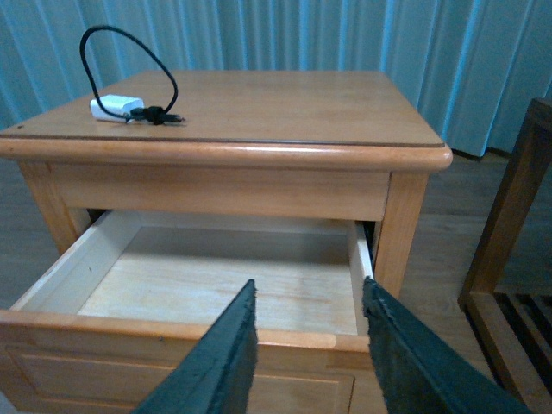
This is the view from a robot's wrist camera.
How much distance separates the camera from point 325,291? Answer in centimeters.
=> 43.6 cm
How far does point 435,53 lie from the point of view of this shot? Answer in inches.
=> 54.2 in
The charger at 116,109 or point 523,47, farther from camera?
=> point 523,47
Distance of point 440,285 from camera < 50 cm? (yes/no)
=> no
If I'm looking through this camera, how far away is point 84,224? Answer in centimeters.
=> 44.1 cm
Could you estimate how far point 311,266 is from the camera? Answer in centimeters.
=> 47.7 cm
